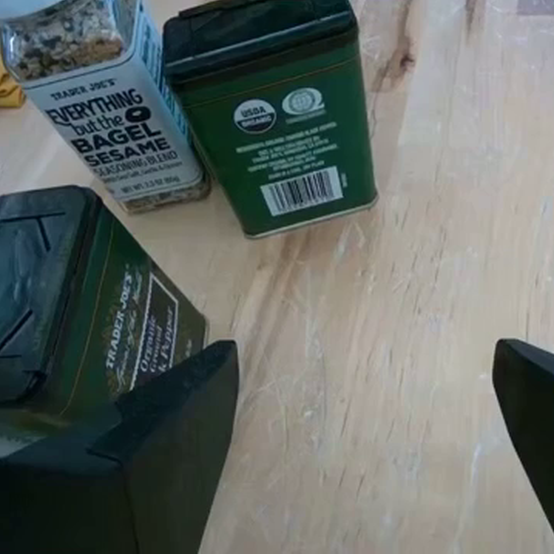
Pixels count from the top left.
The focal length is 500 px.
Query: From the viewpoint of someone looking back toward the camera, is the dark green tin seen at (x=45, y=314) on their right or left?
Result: right
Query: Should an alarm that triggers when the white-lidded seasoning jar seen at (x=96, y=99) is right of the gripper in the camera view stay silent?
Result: yes
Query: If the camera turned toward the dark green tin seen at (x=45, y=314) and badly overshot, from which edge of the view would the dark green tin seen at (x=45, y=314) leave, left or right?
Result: right
